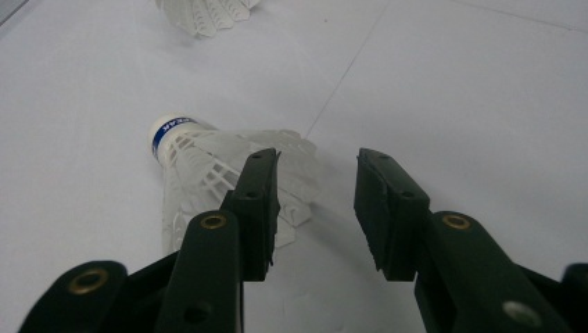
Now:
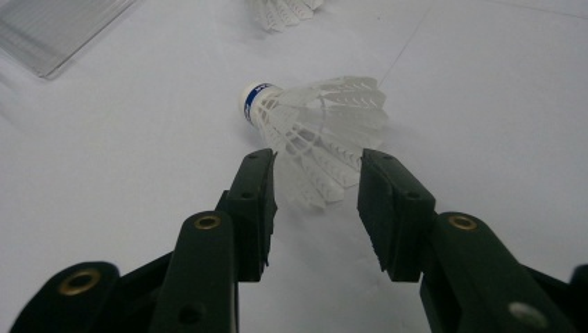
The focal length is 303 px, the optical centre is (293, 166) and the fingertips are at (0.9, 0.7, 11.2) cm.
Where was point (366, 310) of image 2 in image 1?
out of view
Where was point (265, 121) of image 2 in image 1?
[172, 164]
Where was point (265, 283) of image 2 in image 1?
out of view
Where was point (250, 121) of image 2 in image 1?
[158, 160]
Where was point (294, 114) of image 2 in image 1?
[208, 160]
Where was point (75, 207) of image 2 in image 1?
out of view
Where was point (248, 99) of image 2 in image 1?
[157, 136]
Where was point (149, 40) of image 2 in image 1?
[55, 45]
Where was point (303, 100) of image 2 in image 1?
[222, 149]
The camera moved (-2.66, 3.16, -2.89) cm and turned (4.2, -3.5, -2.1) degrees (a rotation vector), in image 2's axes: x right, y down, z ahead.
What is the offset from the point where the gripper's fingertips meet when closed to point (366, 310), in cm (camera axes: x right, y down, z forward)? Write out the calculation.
In image 1: out of view, so can't triangulate
Depth ~ 12.8 cm
Right of the camera = (x - centre x) * depth / focal length = (366 - 293) * 12.8 / 303 = 3.1 cm
Down from the camera = (y - centre y) * depth / focal length = (310 - 166) * 12.8 / 303 = 6.1 cm
Offset = (right, down, depth) - fingertips = (3.1, 6.1, 12.8) - (0.9, 0.7, 11.2) = (2.2, 5.4, 1.6) cm
If I closed now, would that point be between the fingertips? no
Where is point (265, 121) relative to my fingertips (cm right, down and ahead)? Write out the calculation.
In image 1: (172, 164)
Lens distortion: small
Without the rotation = (172, 164) rotated by (-4.2, 3.5, 2.1) degrees = (193, 182)
Parallax in x = 193 - 265 = -72 px
Pixels from centre = 193 - 293 = -100 px
Depth = (focal length * move right - pixels from centre * move ahead) / parallax = (303 * (-2.66) - (-100) * (-2.89)) / (-72) = (-805.98 - 289) / (-72) = -1094.98 / (-72) = 15.2 cm
Right of the camera = (x - centre x) * depth / focal length = (265 - 293) * 15.2 / 303 = -1.4 cm
Down from the camera = (y - centre y) * depth / focal length = (121 - 166) * 15.2 / 303 = -2.3 cm
Offset = (right, down, depth) - fingertips = (-1.4, -2.3, 15.2) - (0.9, 0.7, 11.2) = (-2.3, -3.0, 4.0) cm
If I closed now, would that point be between the fingertips? no
